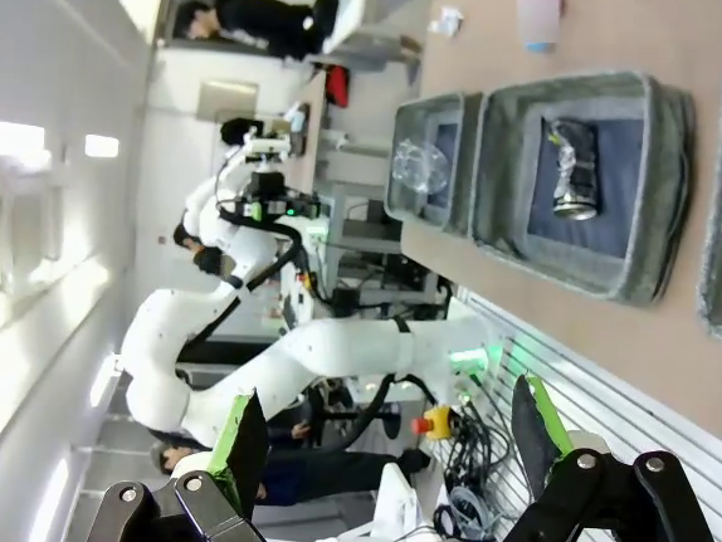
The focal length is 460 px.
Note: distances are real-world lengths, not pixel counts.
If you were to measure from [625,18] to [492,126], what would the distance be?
0.777 feet

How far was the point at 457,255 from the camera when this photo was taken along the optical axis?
80.8cm

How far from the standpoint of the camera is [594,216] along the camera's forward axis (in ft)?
1.584

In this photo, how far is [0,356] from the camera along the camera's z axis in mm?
1919

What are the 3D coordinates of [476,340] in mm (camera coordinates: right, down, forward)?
(237, 143, 926)

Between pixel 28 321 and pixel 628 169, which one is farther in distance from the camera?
pixel 28 321

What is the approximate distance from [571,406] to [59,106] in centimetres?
356.7

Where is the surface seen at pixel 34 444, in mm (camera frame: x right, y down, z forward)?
(-2161, 1128, 2343)

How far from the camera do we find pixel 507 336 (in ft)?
2.859

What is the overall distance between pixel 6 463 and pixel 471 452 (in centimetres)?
261.7

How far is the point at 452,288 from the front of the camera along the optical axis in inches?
104.84

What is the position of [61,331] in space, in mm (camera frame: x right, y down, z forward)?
(-2204, 433, 2871)

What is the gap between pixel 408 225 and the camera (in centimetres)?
103.0

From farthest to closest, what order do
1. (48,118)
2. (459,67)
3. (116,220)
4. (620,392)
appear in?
(116,220) → (48,118) → (459,67) → (620,392)

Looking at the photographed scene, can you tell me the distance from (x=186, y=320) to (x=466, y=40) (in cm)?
75.5

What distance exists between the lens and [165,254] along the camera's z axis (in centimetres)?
541.5

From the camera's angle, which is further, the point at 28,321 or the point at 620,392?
the point at 28,321

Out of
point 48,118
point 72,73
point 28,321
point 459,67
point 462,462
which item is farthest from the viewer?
point 72,73

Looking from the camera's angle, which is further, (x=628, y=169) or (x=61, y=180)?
(x=61, y=180)

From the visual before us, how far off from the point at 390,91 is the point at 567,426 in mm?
3318

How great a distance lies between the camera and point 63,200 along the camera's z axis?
2707 mm

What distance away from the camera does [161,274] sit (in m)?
5.414

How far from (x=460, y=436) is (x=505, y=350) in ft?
0.778
